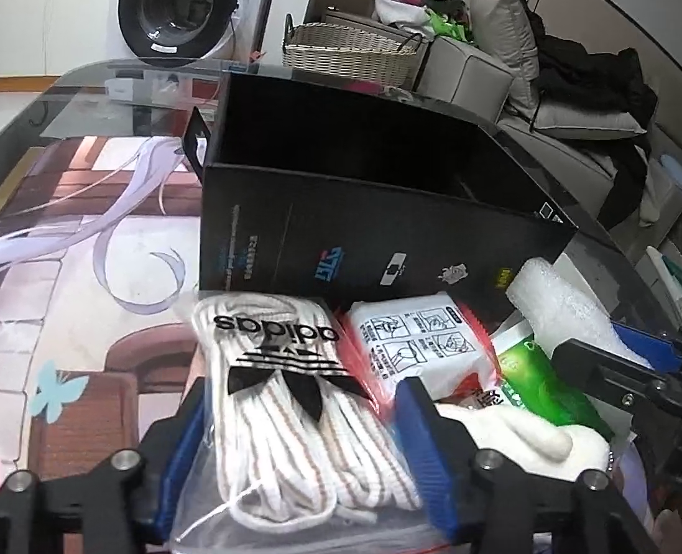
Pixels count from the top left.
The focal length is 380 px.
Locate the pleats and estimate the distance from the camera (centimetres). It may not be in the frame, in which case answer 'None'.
None
Tell me the distance from the camera to the open black box near column 373, row 245. In centimetres, please. It may not be in the frame, in which case answer 'None'.
The open black box near column 373, row 245 sits about 15.4 cm away.
Find the foam and give the pixel. It may not be in the frame, in which case answer 'None'.
column 560, row 301
Based on this photo, what's the distance between the surface at column 216, row 372 and the printed mat near column 75, row 270 in centimetres? It may not be in the frame, in which case answer 'None'.
10.7 cm
